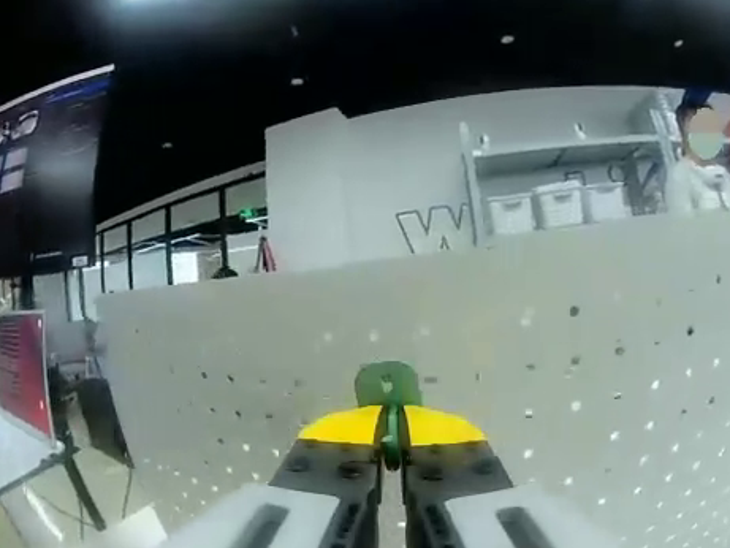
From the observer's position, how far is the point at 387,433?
0.10 m

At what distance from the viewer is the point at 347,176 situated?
110.00 inches

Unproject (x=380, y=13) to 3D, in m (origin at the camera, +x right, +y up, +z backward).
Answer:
(0.074, 1.680, -1.688)

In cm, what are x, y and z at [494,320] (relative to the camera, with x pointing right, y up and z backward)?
(6.2, -2.3, -15.3)

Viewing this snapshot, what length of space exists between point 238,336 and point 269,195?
2.85 m

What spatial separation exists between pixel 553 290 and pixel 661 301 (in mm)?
67

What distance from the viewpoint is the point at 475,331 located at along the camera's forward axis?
0.16 m

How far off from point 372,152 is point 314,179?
554 millimetres

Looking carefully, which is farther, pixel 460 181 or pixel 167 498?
pixel 460 181

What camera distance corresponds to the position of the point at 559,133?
7.512 ft

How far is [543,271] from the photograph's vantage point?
145 mm

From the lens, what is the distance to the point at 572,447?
0.14m

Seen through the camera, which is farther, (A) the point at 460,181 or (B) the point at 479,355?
(A) the point at 460,181

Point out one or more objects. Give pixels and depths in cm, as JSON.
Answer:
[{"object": "green hook", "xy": [388, 385], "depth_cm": 12.1}]

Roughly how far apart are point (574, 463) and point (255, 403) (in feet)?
0.64

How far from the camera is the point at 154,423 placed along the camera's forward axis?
0.768 ft

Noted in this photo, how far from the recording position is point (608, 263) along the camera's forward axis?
0.442 ft

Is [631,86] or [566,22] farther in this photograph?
[631,86]
